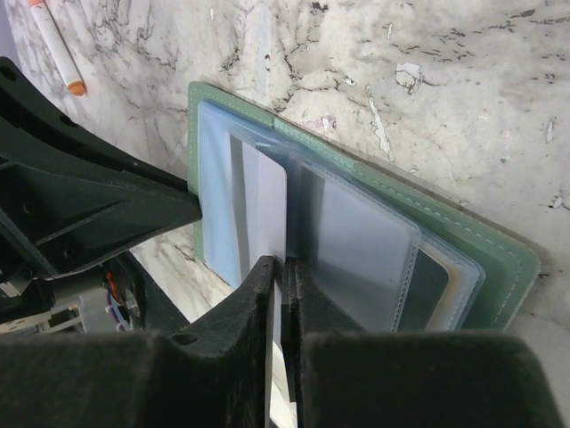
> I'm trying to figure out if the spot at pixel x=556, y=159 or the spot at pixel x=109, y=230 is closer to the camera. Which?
the spot at pixel x=556, y=159
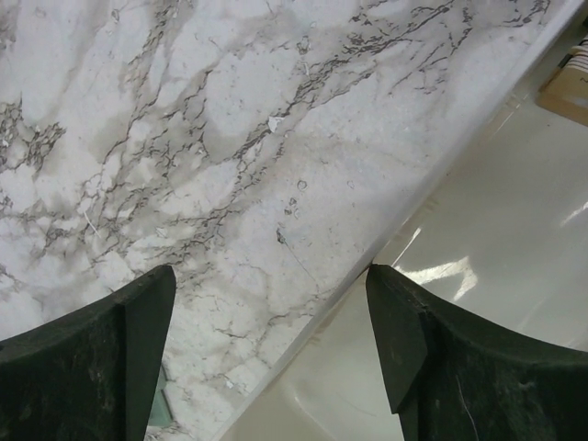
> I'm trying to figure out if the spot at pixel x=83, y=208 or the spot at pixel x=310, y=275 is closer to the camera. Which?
the spot at pixel x=310, y=275
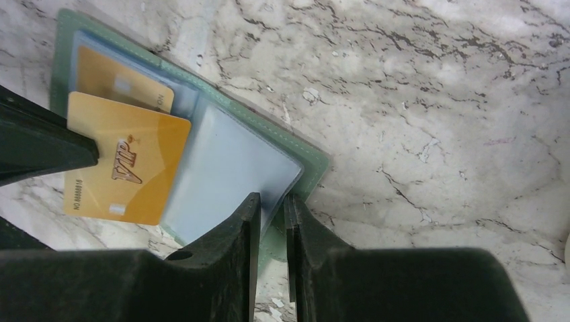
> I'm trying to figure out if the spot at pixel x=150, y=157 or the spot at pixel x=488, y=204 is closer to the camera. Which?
the spot at pixel x=488, y=204
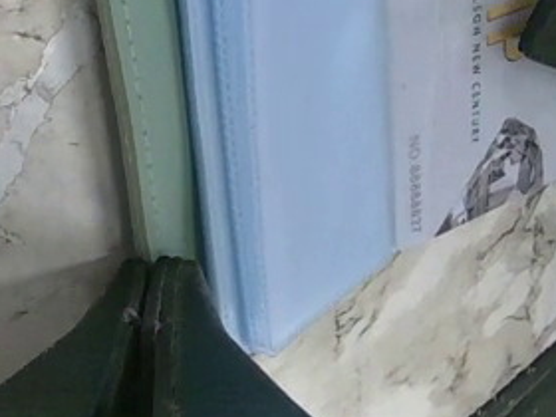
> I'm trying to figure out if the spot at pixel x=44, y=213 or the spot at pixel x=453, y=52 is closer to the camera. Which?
the spot at pixel x=44, y=213
